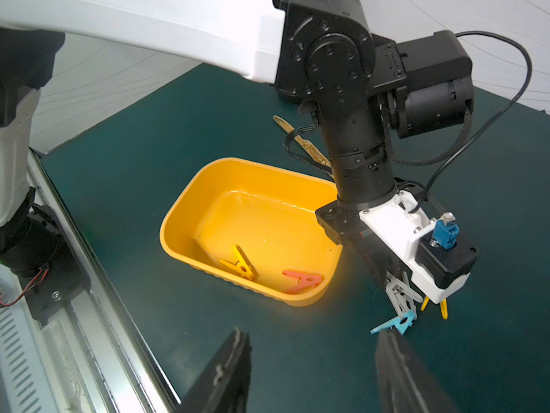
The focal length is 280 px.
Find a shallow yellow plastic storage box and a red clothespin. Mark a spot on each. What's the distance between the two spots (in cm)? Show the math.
Shallow yellow plastic storage box: pixel (249, 205), depth ~ 48.2 cm
Red clothespin: pixel (308, 279), depth ~ 39.4 cm
Offset in the image plane ~ 13.4 cm
Depth offset = 48.2 - 39.4 = 8.8 cm
Total distance = sqrt(offset in the image plane**2 + depth offset**2) = sqrt(13.4**2 + 8.8**2) = 16.0 cm
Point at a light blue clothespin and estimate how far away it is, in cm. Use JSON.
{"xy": [407, 321], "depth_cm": 35.0}
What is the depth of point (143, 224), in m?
0.475
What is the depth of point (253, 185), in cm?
48.6
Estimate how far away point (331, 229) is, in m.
0.301
